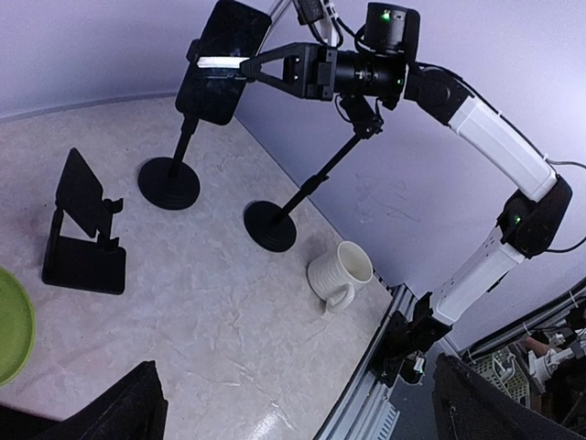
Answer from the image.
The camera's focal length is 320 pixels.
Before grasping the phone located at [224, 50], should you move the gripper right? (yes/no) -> No.
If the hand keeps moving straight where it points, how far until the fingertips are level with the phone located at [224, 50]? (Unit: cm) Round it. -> 32 cm.
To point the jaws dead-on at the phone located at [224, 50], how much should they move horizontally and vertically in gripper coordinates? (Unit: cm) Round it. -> 8 cm left / 12 cm up.
